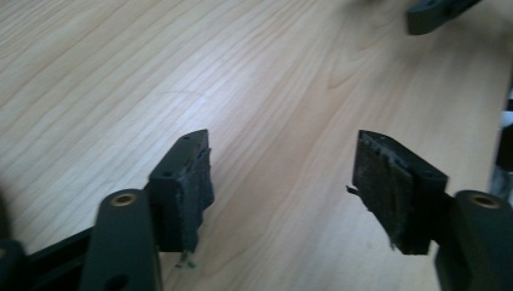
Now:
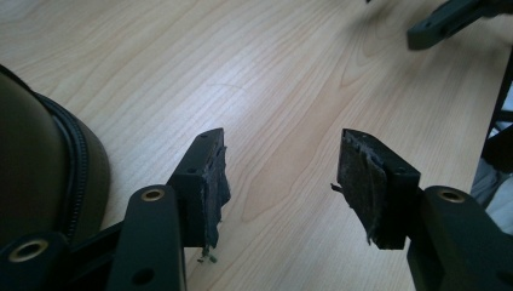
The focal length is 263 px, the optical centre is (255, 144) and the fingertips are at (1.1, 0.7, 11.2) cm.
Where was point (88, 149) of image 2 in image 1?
out of view
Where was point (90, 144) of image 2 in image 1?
out of view
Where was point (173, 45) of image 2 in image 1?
[112, 42]
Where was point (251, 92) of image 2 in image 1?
[215, 100]
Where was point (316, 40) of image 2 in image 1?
[298, 31]
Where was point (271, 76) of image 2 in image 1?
[242, 79]
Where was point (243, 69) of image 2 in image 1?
[206, 71]
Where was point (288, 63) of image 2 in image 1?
[263, 61]
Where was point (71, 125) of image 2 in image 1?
out of view
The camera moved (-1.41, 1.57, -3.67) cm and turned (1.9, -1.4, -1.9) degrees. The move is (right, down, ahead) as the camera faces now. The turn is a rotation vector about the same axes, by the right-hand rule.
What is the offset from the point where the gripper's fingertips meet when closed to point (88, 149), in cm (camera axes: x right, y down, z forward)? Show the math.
In image 1: out of view, so can't triangulate
Depth by eye ≈ 12.1 cm
Right of the camera = (x - centre x) · depth / focal length = (88 - 255) · 12.1 / 263 = -7.7 cm
Down from the camera = (y - centre y) · depth / focal length = (149 - 144) · 12.1 / 263 = 0.2 cm
Offset = (right, down, depth) - fingertips = (-7.7, 0.2, 12.1) - (1.1, 0.7, 11.2) = (-8.8, -0.5, 0.9) cm
Would closing now pinch that exact spot? no
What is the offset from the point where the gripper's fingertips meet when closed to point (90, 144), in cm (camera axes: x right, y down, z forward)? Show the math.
In image 1: out of view, so can't triangulate
Depth by eye ≈ 12.4 cm
Right of the camera = (x - centre x) · depth / focal length = (90 - 255) · 12.4 / 263 = -7.8 cm
Down from the camera = (y - centre y) · depth / focal length = (144 - 144) · 12.4 / 263 = 0.0 cm
Offset = (right, down, depth) - fingertips = (-7.8, 0.0, 12.4) - (1.1, 0.7, 11.2) = (-8.9, -0.7, 1.2) cm
Would closing now pinch that exact spot? no
